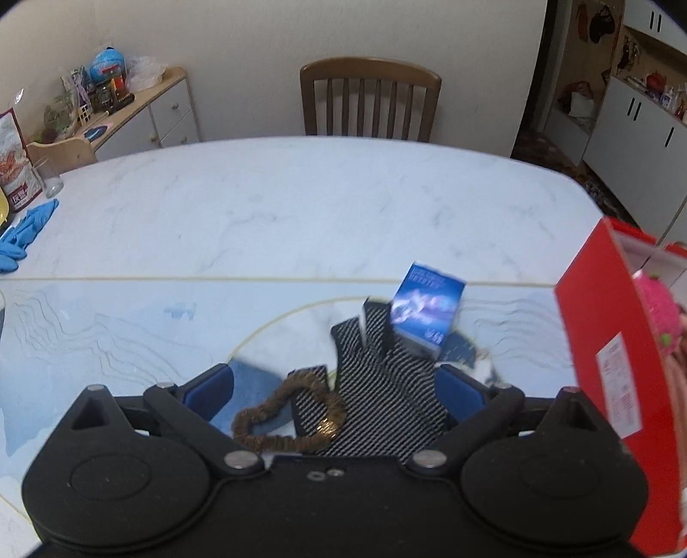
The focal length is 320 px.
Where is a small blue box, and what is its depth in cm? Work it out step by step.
Location: (430, 311)
Edge pixels: (393, 298), (453, 322)
Size in pixels = √((453 − 393)² + (322 − 298)²) = 65 px
Actual size ≈ 5.1 cm
Distance from the camera = focal length × actual size / size in pixels = 320 × 5.1 / 65 = 25.1 cm
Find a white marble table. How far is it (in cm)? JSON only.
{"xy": [301, 206], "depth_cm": 35.9}
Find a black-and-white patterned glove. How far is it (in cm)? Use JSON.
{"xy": [378, 386], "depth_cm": 22.0}
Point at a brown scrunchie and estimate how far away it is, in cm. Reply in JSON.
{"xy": [288, 423], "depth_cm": 21.4}
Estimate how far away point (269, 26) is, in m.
0.738
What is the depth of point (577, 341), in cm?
23.3
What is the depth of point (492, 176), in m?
0.418
